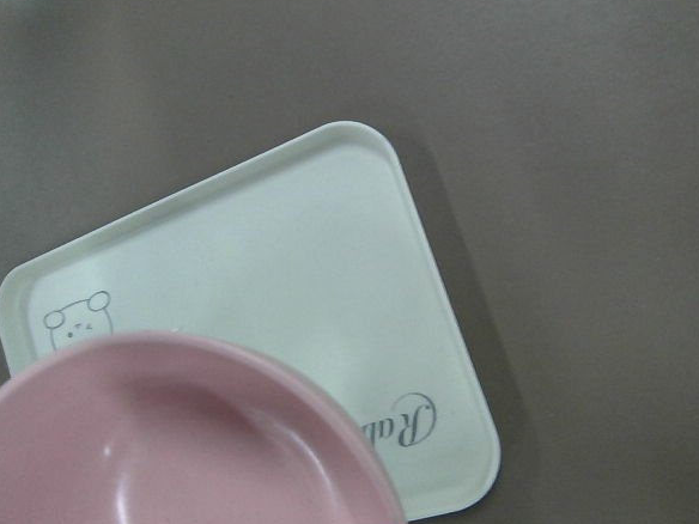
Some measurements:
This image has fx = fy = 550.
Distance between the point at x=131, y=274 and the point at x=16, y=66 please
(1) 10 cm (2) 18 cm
2
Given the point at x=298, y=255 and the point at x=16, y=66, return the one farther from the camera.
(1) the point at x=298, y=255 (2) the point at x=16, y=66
2
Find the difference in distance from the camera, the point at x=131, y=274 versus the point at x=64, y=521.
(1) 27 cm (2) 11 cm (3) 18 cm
3
